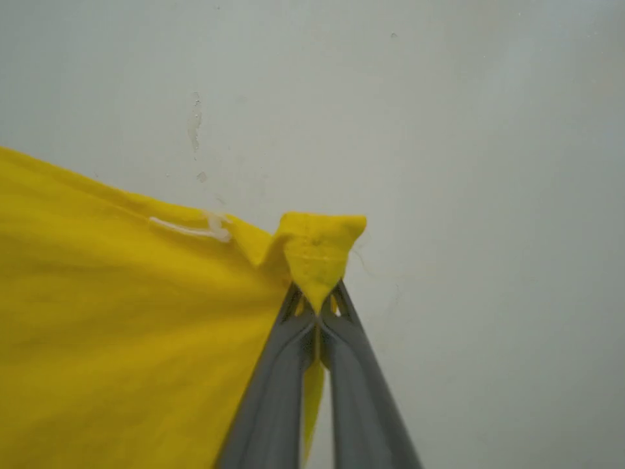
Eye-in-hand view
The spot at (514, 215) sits 0.319 m from the camera.
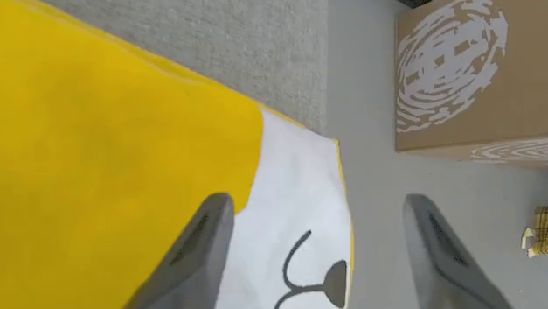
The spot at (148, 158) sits 0.137 m from the camera.
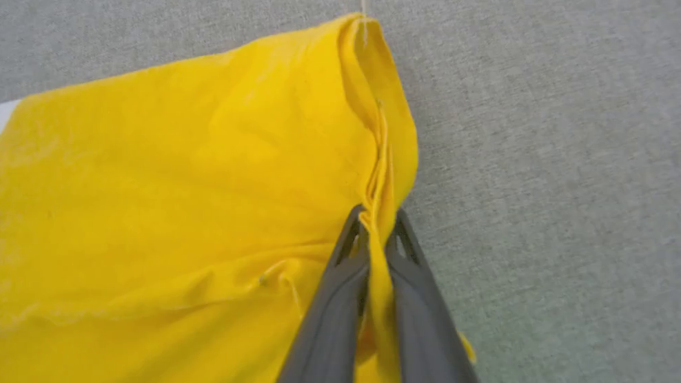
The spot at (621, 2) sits 0.128 m from the camera.
